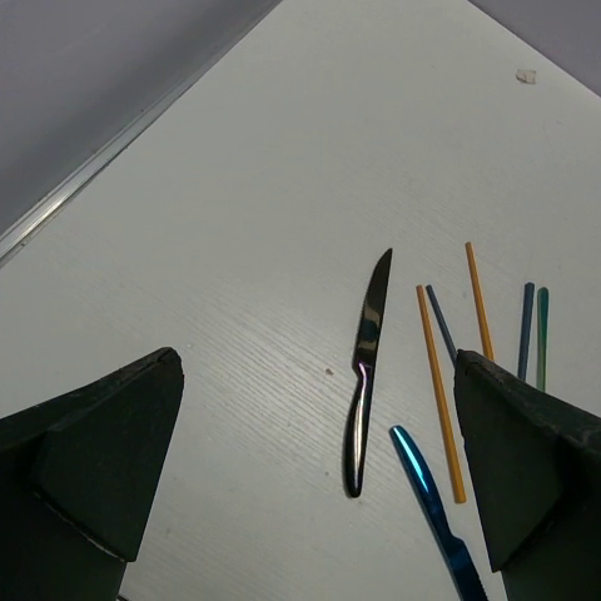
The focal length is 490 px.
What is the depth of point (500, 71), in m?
0.569
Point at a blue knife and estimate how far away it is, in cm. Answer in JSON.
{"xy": [452, 547], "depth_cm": 38.5}
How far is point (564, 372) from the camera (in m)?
0.463
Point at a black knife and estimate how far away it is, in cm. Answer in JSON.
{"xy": [363, 363], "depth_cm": 41.3}
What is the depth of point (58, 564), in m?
0.085
